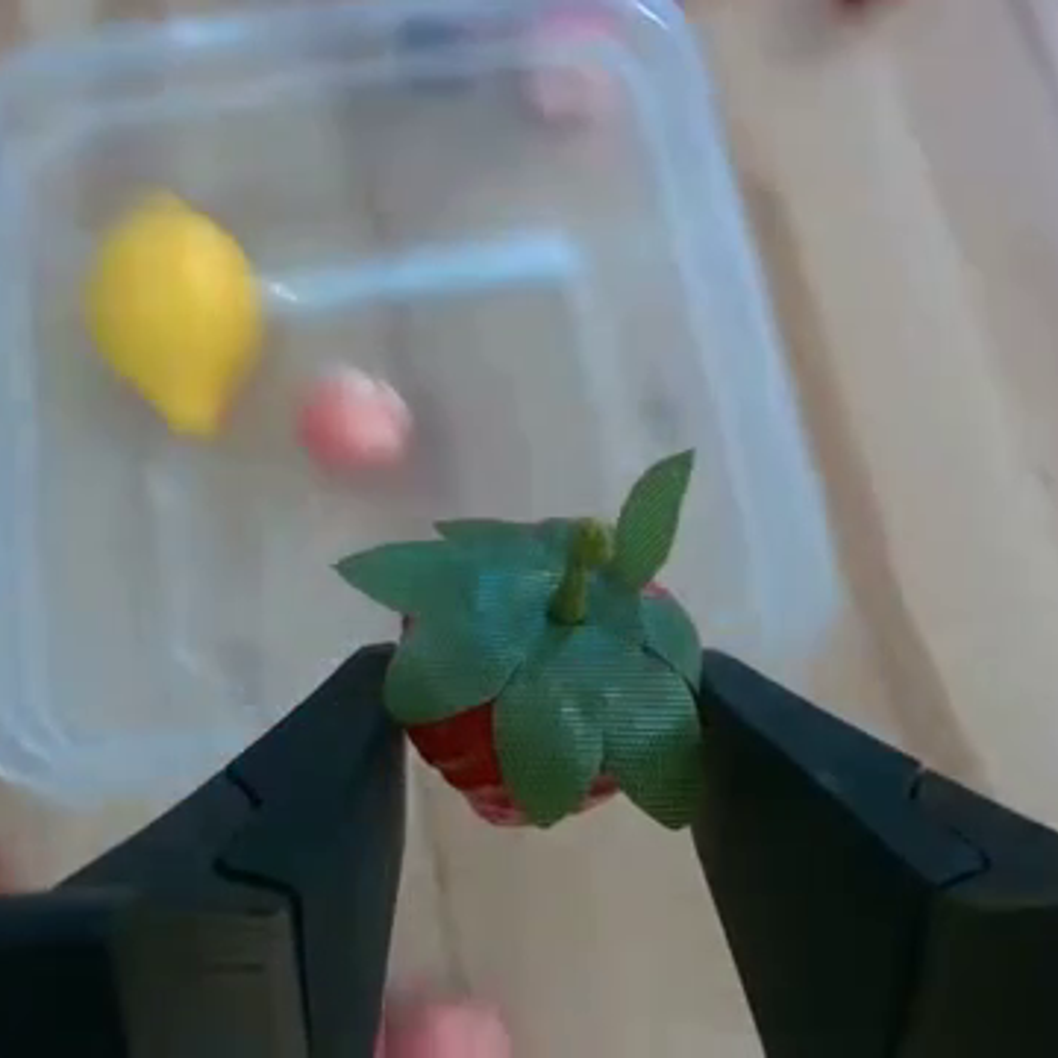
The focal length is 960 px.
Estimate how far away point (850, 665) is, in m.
0.248
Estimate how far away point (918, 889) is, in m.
0.061
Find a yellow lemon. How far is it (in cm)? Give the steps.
Location: (174, 312)
Opposite edges: (107, 237), (246, 377)
Span in the image = √((246 − 107)² + (377 − 237)²) = 197 px
Actual span ≈ 4.9 cm
Distance from the camera = focal length × actual span ÷ span in the image = 960 × 4.9 ÷ 197 = 23.9 cm
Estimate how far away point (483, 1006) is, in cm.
22.7
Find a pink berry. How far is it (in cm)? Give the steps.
Location: (357, 421)
Opposite edges: (301, 418), (409, 418)
Span in the image = 409 − 301 = 108 px
Actual span ≈ 3.0 cm
Distance from the camera = focal length × actual span ÷ span in the image = 960 × 3.0 ÷ 108 = 26.7 cm
